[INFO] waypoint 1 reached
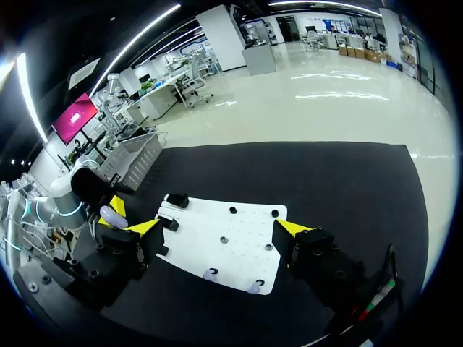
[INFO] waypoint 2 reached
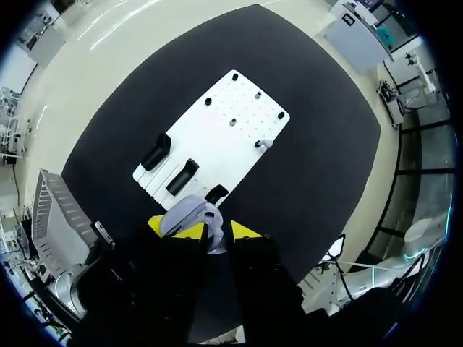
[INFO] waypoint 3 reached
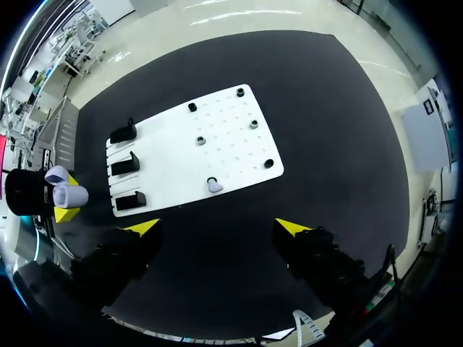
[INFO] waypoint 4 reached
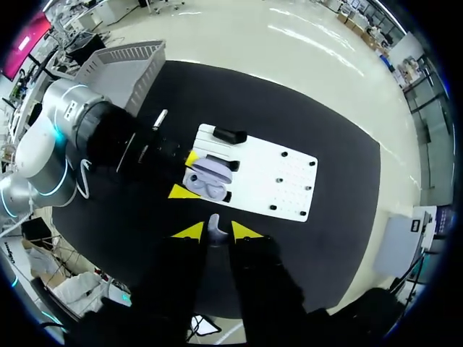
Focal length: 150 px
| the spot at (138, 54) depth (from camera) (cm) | 33 |
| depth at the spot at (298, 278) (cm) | 29 |
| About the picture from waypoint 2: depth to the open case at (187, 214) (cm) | 11 |
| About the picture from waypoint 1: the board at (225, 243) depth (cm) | 25 |
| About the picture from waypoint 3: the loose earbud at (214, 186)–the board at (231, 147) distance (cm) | 6 |
